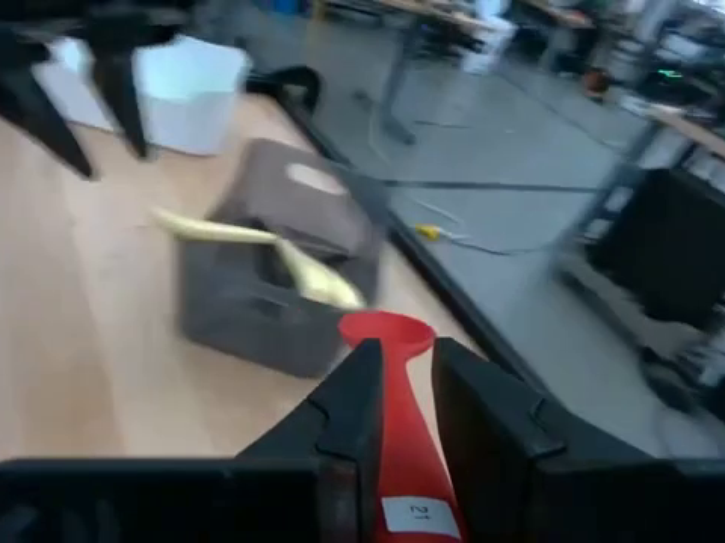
### Which of the surface at (x=678, y=270) and the surface at (x=385, y=131) is the camera farther from?
The surface at (x=385, y=131).

### What's the camera's distance to the surface at (x=441, y=493)? Use centimetres.
8.4cm.

### What depth does the camera see the surface at (x=240, y=340) at? Use centimetres.
33.7cm.

### Distance between the surface at (x=385, y=131) and the surface at (x=135, y=444) please
Use centimetres.
304.4cm.

### Which of the surface at (x=135, y=444) and the surface at (x=527, y=58) is at the greater distance from the camera?
The surface at (x=527, y=58).

### how far away is the surface at (x=417, y=341) from the camera in this shot
Use centimetres.
12.4cm.

### Can you measure the surface at (x=441, y=493) to the surface at (x=678, y=270)? Use centimetres.
239.1cm.

